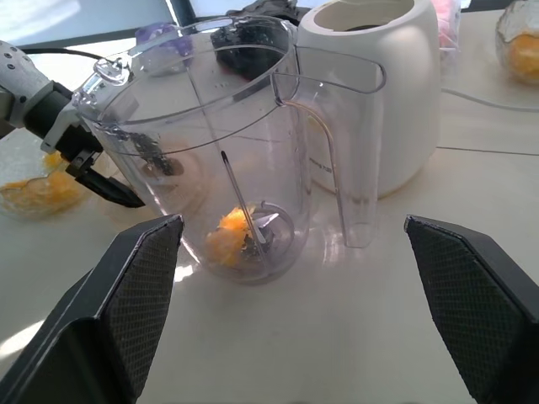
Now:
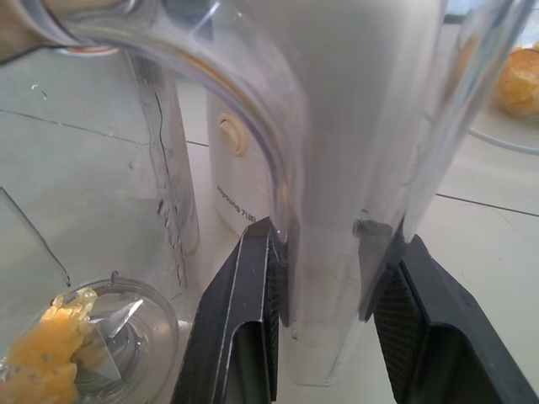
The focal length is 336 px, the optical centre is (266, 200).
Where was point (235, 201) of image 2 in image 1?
[324, 164]
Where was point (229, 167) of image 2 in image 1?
[319, 145]
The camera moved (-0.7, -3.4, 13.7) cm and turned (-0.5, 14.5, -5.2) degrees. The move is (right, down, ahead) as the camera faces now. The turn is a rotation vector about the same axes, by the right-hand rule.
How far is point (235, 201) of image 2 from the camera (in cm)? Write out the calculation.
In image 1: (324, 164)
Lens distortion: small
Without the rotation = (324, 164) rotated by (0.5, -14.5, 5.2) degrees = (242, 163)
Disparity in y = 163 - 201 = -38 px
Pixels from centre = 163 - 200 = -37 px
Depth = (focal length × move down - pixels from centre × move ahead) / disparity = (336 × (-3.4) - (-37) × 13.7) / (-38) = (-1142.4 - (-506.9)) / (-38) = -635.5 / (-38) = 16.7 cm
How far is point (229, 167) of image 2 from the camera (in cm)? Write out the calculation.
In image 1: (319, 145)
Lens distortion: small
Without the rotation = (319, 145) rotated by (0.5, -14.5, 5.2) degrees = (238, 144)
Disparity in y = 144 - 167 = -23 px
Pixels from centre = 144 - 200 = -56 px
Depth = (focal length × move down - pixels from centre × move ahead) / disparity = (336 × (-3.4) - (-56) × 13.7) / (-23) = (-1142.4 - (-767.2)) / (-23) = -375.2 / (-23) = 16.3 cm
